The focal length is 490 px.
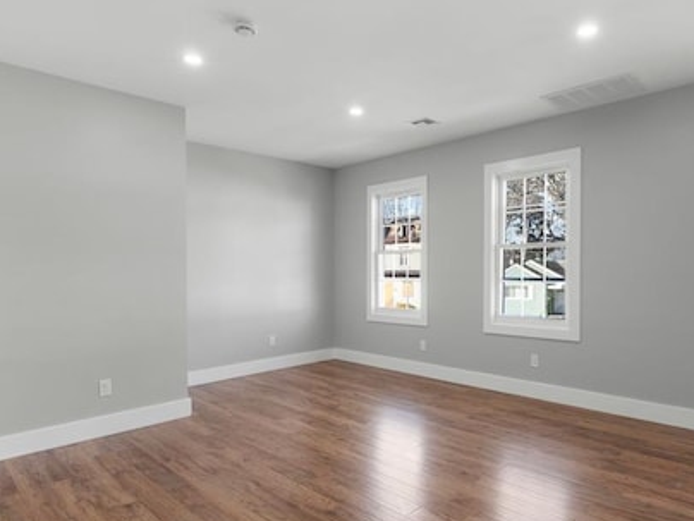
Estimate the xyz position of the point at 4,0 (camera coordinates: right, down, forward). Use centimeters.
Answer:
(-180, -138, 293)

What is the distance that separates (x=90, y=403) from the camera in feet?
12.9

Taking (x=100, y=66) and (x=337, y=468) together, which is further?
(x=100, y=66)

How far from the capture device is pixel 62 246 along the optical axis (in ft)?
12.7

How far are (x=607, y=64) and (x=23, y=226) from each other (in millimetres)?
4242

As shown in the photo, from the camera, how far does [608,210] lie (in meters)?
4.04

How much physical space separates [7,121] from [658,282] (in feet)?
16.3

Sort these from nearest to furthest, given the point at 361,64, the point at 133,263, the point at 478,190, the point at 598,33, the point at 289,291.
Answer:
the point at 598,33 < the point at 361,64 < the point at 133,263 < the point at 478,190 < the point at 289,291

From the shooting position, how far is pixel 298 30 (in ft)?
10.1

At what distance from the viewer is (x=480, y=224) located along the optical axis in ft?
16.7

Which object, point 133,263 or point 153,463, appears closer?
point 153,463

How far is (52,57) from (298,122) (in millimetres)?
1962

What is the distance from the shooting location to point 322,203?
682cm

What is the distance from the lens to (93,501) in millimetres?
2824

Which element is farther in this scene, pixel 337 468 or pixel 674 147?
pixel 674 147

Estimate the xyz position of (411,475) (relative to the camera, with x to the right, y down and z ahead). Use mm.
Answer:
(402, 1307, 2892)

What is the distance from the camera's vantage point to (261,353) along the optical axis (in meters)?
6.10

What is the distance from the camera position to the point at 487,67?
346 centimetres

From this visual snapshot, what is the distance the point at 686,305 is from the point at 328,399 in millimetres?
3219

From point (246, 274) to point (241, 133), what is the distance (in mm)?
1646

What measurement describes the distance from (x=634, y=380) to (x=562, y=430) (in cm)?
85

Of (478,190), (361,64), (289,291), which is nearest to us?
(361,64)

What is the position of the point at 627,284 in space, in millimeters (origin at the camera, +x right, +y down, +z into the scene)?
(2407, 205, 3878)
